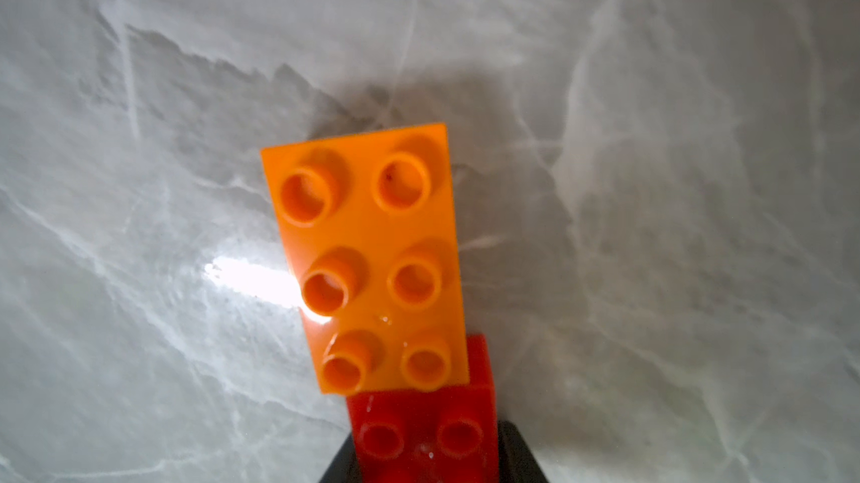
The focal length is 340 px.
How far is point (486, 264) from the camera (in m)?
0.081
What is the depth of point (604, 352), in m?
0.087
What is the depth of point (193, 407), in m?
0.100
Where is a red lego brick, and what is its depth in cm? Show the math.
Location: (426, 438)
Endpoints: (360, 466), (497, 442)
Span in pixels = sqrt((497 - 360)**2 + (466 - 442)**2) = 139 px
Physical span ~ 3.2 cm
Depth = focal length * physical span / span in pixels = 340 * 3.2 / 139 = 7.8 cm
